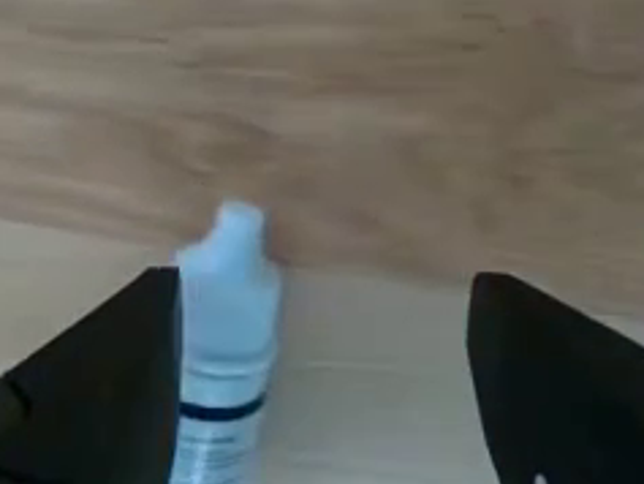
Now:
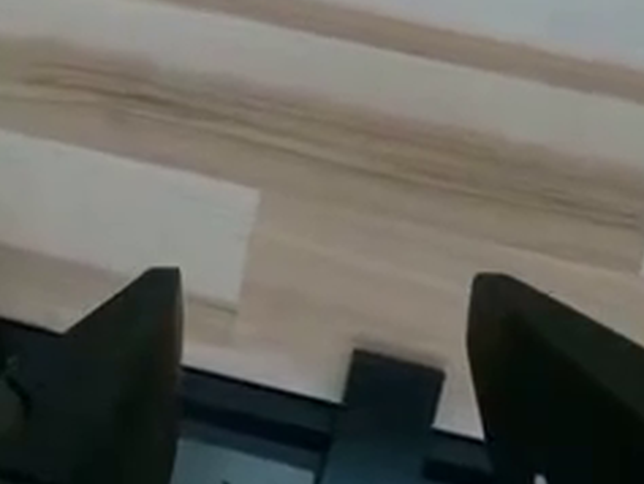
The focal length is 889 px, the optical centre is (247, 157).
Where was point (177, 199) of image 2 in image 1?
out of view
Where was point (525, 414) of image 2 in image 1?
on the gripper
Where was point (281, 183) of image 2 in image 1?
out of view
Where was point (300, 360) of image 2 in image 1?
out of view
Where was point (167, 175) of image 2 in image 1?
out of view
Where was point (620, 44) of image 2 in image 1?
out of view
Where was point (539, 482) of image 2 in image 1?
on the gripper
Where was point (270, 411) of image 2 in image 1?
out of view
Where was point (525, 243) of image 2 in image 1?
out of view
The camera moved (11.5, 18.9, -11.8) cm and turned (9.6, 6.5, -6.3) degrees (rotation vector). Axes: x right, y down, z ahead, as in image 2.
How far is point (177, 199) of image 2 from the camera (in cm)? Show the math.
Same point in image 1: out of view, so can't triangulate
Depth by eye: about 24.5 cm
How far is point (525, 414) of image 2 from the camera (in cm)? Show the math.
Same point in image 1: it moves with the camera, so can't triangulate
Depth by eye: about 8.9 cm
